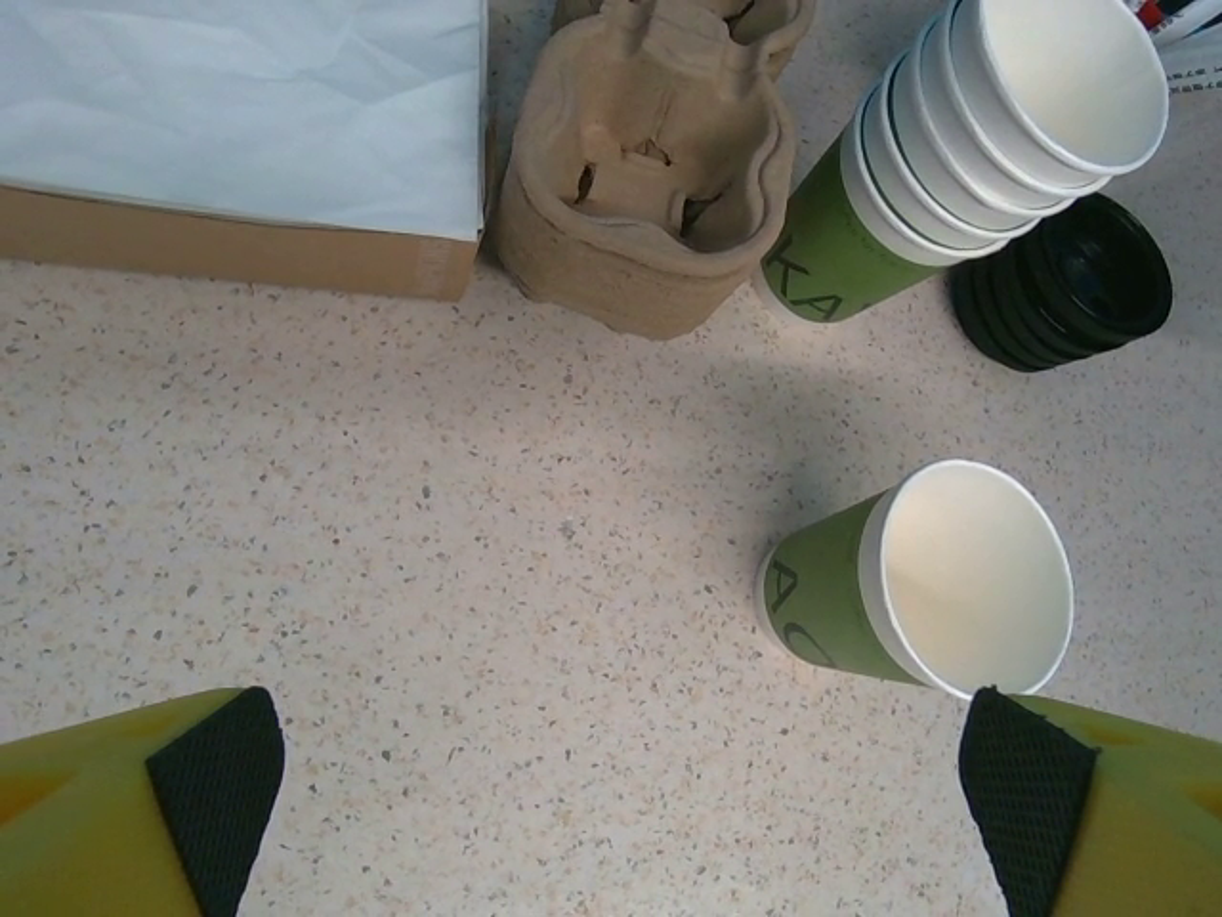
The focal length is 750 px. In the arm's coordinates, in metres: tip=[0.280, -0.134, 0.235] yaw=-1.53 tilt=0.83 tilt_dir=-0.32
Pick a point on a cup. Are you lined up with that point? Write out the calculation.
Cup: at (833, 597)
Where the gripper would land if lowered straight down: (419, 691)
Gap right in the image: about 0.141 m
Gap up in the image: about 0.036 m
Image right, in the arm's axes = (cos(yaw), sin(yaw)) = (cos(-1.53), sin(-1.53)) = (0.041, -0.999)
Image up, in the arm's axes = (-sin(yaw), cos(yaw)) = (0.999, 0.041)
Move = gap right * image right + gap up * image up = 0.141 * (0.041, -0.999) + 0.036 * (0.999, 0.041) = (0.042, -0.139) m
Target = tip + move = (0.280, -0.134) + (0.042, -0.139) = (0.322, -0.273) m
Length of the move = sqrt(0.042^2 + (-0.139)^2) = 0.145 m
Lined up (within 0.02 m)? 0.145 >= 0.02, so no
